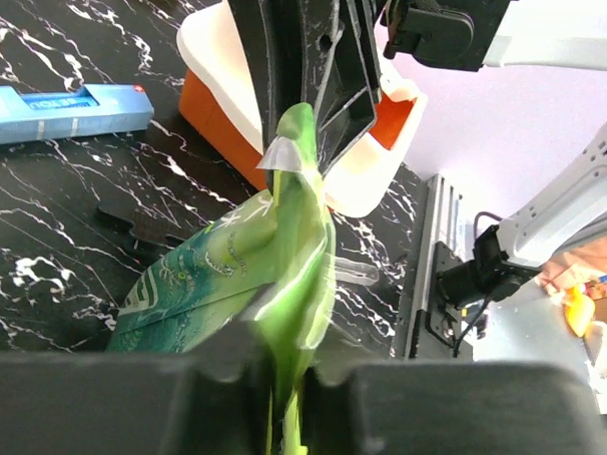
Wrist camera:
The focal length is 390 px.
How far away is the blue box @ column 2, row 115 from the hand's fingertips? 32.6 centimeters
